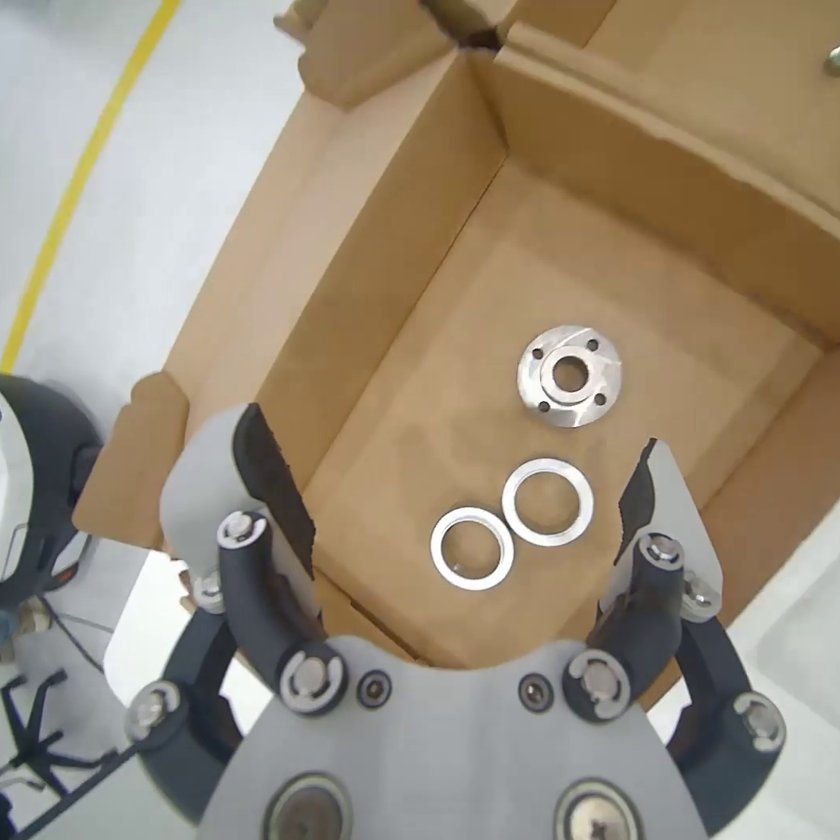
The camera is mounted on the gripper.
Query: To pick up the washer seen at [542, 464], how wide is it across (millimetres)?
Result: 49 millimetres
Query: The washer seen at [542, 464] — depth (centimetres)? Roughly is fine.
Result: 21 centimetres
